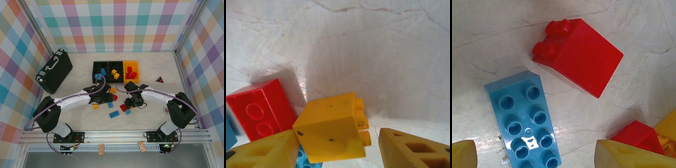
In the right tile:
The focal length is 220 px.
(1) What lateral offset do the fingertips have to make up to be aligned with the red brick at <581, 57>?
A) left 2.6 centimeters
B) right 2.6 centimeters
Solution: B
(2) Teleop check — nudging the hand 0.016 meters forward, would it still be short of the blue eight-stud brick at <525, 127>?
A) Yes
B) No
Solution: A
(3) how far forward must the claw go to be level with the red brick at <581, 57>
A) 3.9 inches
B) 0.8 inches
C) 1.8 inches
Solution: C
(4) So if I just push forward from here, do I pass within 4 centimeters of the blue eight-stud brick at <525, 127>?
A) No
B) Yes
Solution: B
